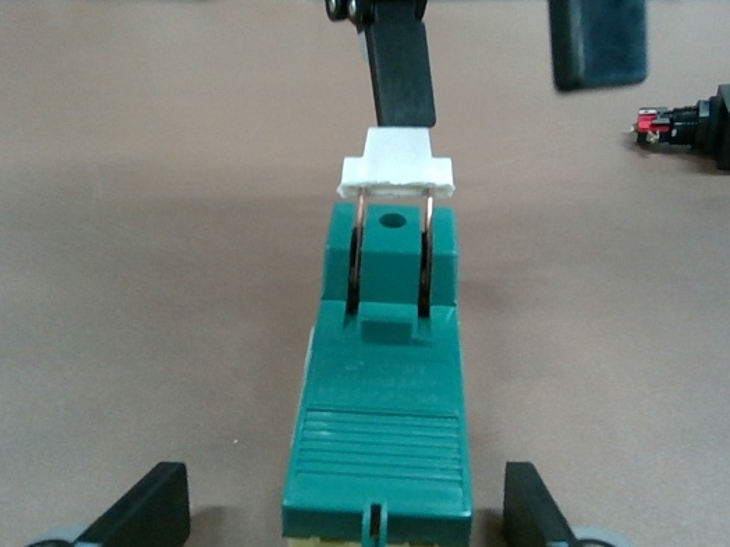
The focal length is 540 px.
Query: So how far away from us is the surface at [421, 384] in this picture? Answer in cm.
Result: 14.5
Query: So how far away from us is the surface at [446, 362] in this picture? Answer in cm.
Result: 15.1
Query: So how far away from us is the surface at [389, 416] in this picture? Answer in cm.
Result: 13.7
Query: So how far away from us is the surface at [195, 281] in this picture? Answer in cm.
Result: 22.9
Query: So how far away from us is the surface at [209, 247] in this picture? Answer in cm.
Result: 24.8
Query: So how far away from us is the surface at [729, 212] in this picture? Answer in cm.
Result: 27.0
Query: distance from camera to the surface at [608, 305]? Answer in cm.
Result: 21.5
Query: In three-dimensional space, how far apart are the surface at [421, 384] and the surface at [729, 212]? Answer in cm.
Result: 22.0
